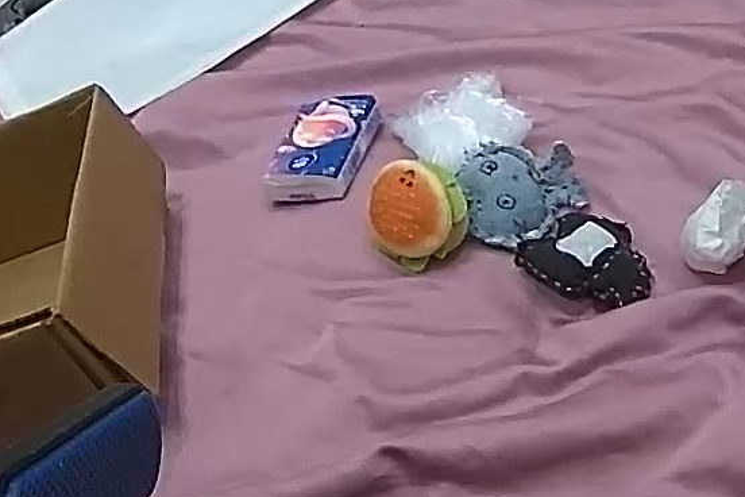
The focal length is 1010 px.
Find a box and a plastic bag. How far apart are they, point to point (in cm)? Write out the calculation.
Box: at (14, 281), depth ≈ 58.7 cm
Plastic bag: at (463, 116), depth ≈ 57.0 cm
Difference across the image ≈ 30.3 cm
Depth difference = 58.7 − 57.0 = 1.7 cm
Straight-line distance = √(difference across the image² + depth difference²) = √(30.3² + 1.7²) = 30.3 cm
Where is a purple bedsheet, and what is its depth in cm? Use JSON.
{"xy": [463, 470], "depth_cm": 42.0}
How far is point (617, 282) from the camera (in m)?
0.479
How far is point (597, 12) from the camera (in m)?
0.651
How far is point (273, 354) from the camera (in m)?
0.493
